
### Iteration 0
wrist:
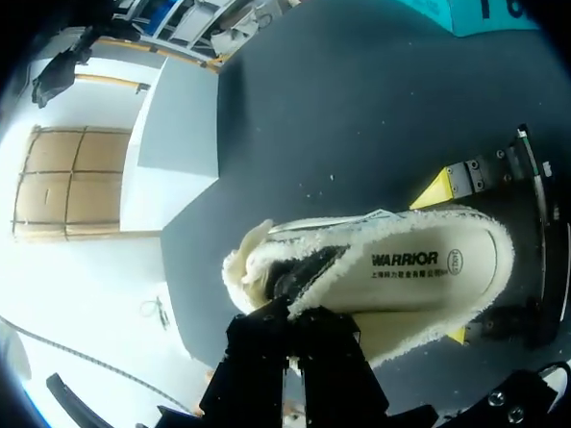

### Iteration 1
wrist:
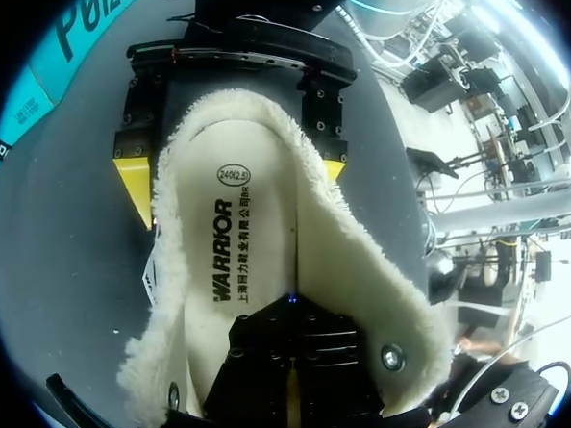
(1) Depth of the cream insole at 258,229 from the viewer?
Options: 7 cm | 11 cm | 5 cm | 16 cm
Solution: 11 cm
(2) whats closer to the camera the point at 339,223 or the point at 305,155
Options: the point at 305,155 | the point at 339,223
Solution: the point at 339,223
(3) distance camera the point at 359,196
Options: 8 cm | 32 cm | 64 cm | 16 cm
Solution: 16 cm
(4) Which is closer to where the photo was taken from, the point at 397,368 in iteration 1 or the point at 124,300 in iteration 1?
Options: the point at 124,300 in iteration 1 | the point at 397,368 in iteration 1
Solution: the point at 397,368 in iteration 1
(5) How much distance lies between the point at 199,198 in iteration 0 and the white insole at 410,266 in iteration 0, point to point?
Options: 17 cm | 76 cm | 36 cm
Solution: 36 cm
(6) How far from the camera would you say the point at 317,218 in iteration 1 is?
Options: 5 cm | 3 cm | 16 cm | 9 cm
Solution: 9 cm
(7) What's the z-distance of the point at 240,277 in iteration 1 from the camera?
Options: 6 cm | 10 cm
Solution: 10 cm
